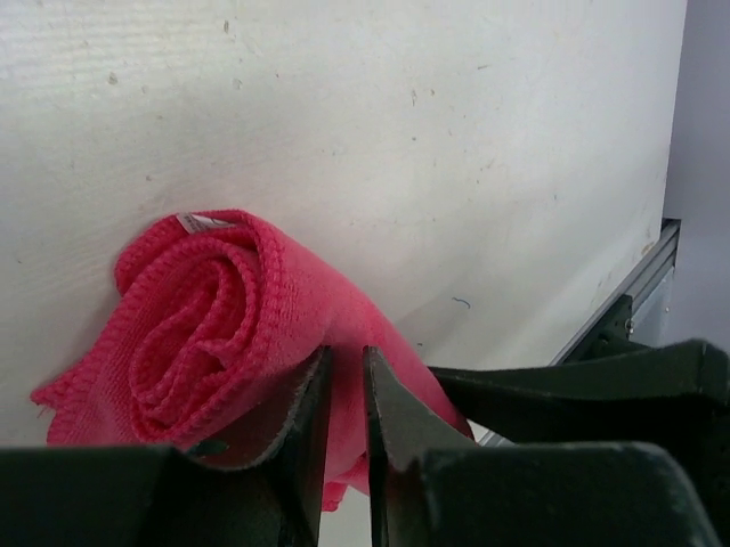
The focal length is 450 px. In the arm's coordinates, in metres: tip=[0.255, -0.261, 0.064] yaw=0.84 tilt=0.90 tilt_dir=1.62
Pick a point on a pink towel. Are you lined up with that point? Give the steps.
Pink towel: pixel (226, 304)
Spot straight below the gripper: (346, 349)
Gap right in the picture ≈ -0.034 m
Gap up in the picture ≈ 0.020 m
Picture right, in the arm's axes = (cos(yaw), sin(yaw)) = (cos(0.84), sin(0.84)) = (0.667, 0.745)
Picture up, in the arm's axes = (-sin(yaw), cos(yaw)) = (-0.745, 0.667)
Move = gap right · picture right + gap up · picture up = -0.034 · (0.667, 0.745) + 0.020 · (-0.745, 0.667) = (-0.038, -0.012) m
New position = tip + move = (0.255, -0.261) + (-0.038, -0.012) = (0.217, -0.273) m
Length of the move = √((-0.038)² + (-0.012)²) = 0.040 m
Lined up (within 0.02 m)? 0.040 ≥ 0.02, so no
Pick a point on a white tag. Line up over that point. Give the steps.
White tag: pixel (194, 222)
Spot straight below the gripper: (346, 349)
Gap right in the picture ≈ -0.030 m
Gap up in the picture ≈ 0.041 m
Picture right, in the arm's axes = (cos(yaw), sin(yaw)) = (cos(0.84), sin(0.84)) = (0.667, 0.745)
Picture up, in the arm's axes = (-sin(yaw), cos(yaw)) = (-0.745, 0.667)
Move = gap right · picture right + gap up · picture up = -0.030 · (0.667, 0.745) + 0.041 · (-0.745, 0.667) = (-0.051, 0.005) m
New position = tip + move = (0.255, -0.261) + (-0.051, 0.005) = (0.204, -0.256) m
Length of the move = √((-0.051)² + 0.005²) = 0.051 m
Lined up already (within 0.02 m)? 0.051 ≥ 0.02, so no
